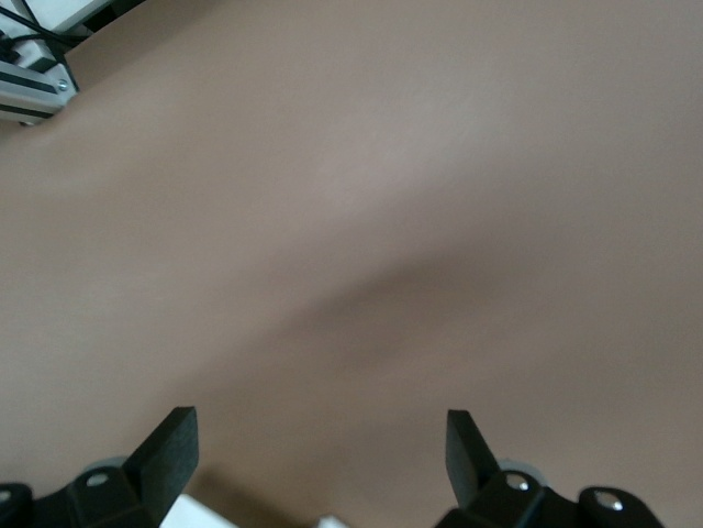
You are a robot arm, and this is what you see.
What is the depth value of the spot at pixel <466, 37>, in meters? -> about 0.404 meters
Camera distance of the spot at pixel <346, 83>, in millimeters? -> about 424 millimeters
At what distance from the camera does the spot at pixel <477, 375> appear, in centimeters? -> about 47.0 centimeters
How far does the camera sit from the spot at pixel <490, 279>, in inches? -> about 17.6 inches
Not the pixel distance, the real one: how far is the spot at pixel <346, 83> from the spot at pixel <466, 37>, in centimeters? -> about 12.2 centimeters
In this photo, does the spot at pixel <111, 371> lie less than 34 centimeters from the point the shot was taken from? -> no
